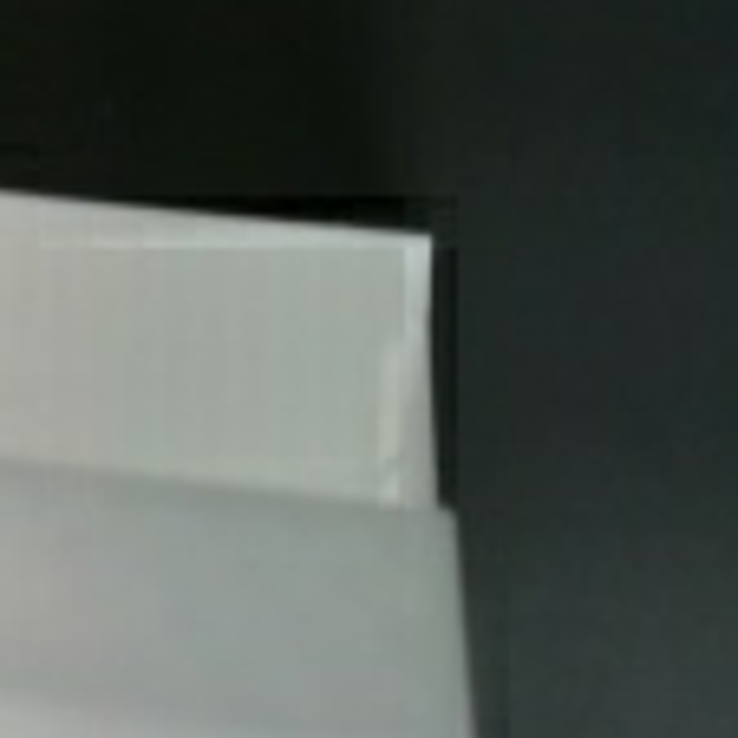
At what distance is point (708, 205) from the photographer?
6.78 inches

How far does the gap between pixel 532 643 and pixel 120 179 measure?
0.084 meters

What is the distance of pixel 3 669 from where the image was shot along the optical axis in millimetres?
61

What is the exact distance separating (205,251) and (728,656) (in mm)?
98

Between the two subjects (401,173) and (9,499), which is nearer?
(9,499)

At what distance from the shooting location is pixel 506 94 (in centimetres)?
17.1

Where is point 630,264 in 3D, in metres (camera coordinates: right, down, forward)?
(0.043, -0.010, 0.174)

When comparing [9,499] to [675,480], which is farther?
[675,480]

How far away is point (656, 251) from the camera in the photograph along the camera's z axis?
17.3cm

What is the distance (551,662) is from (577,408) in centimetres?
2.6

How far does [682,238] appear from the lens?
17.3 cm

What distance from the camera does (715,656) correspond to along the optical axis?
181 millimetres

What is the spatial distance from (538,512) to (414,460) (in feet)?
0.072

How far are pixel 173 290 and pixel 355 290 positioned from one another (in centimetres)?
3.2

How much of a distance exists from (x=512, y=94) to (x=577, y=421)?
0.108 feet

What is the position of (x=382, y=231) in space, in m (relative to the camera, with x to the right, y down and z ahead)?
(0.002, -0.013, 0.174)

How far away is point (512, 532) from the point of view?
0.589 feet

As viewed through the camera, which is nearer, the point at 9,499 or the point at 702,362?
the point at 9,499

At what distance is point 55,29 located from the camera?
6.80 inches

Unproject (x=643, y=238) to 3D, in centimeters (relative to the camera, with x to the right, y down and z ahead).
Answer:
(4.5, -1.2, 17.3)

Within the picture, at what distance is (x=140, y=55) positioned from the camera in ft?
0.566
